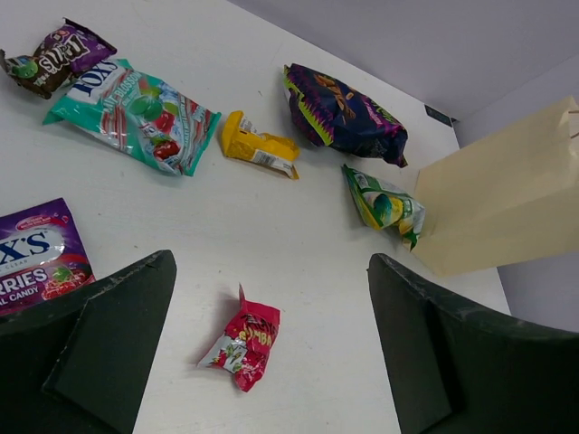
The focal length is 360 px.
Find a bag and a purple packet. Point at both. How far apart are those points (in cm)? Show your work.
Bag: pixel (499, 199), depth ≈ 51.0 cm
Purple packet: pixel (45, 266), depth ≈ 29.1 cm
Gap in the image plane ≈ 51.5 cm
Depth gap = 51.0 − 29.1 = 21.9 cm
Straight-line distance = √(gap in the image plane² + depth gap²) = √(51.5² + 21.9²) = 56.0 cm
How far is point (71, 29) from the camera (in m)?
0.379
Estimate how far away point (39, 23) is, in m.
0.384
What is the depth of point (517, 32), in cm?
69.8
